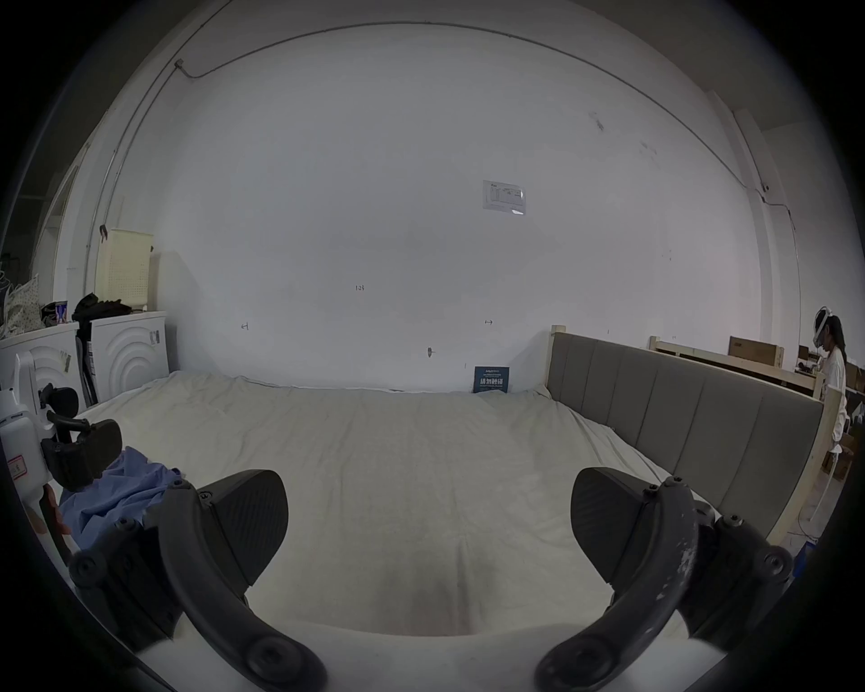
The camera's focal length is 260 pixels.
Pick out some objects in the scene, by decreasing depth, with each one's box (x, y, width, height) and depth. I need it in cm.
- dark blue sign: [473, 366, 36, 27], 124.1 cm
- white paper notice: [483, 180, 43, 35], 111.5 cm

